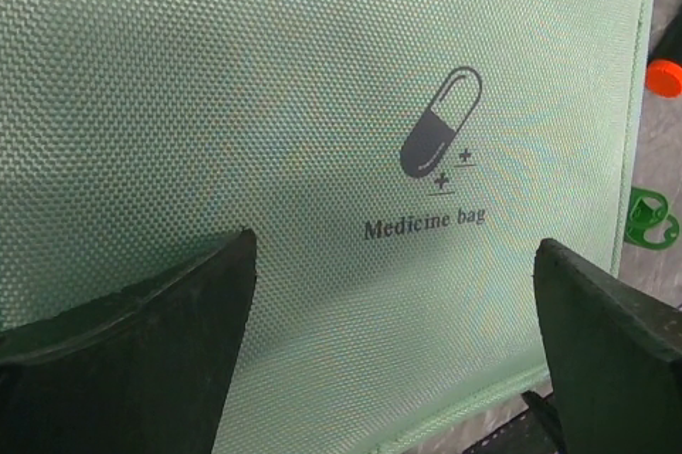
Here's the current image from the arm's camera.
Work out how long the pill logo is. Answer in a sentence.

End to end, the pill logo spans about 4.0 centimetres.

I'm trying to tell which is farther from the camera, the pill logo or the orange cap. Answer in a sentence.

From the camera's viewpoint, the farther of the pill logo and the orange cap is the orange cap.

